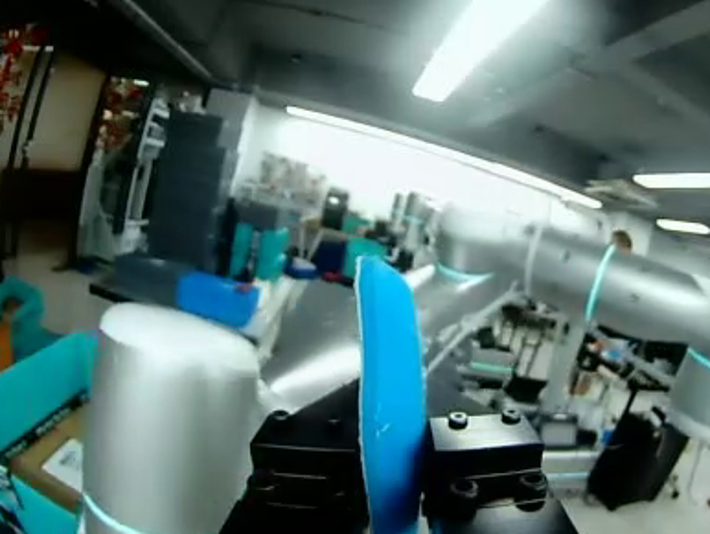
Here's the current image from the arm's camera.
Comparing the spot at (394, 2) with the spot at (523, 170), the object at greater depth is the spot at (523, 170).
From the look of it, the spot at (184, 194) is 6 feet from the camera.
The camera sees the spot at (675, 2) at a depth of 4 feet.
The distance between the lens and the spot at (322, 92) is 15 feet.
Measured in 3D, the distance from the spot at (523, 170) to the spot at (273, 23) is 12 feet.
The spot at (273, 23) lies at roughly 11 feet from the camera.
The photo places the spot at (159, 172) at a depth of 6 feet.
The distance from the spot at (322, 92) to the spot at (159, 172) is 11 feet.
